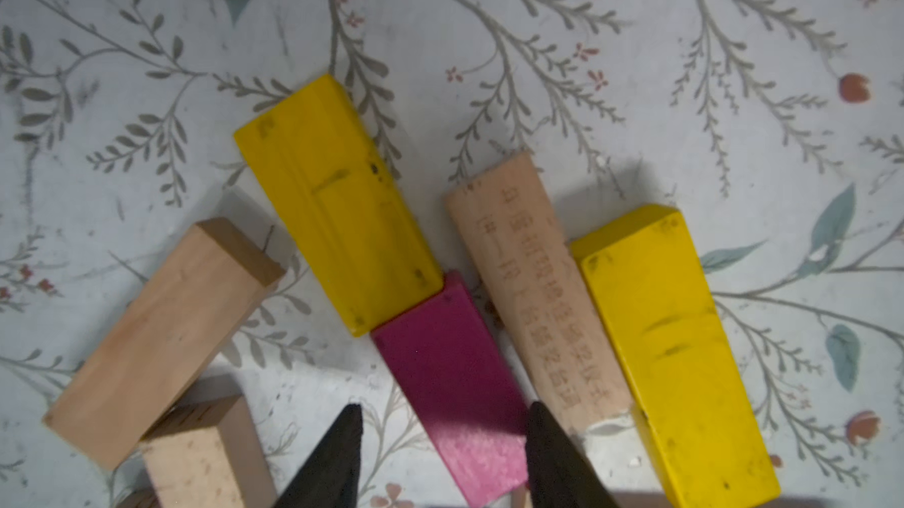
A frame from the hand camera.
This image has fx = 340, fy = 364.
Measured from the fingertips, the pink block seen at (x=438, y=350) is 1.9 cm away.
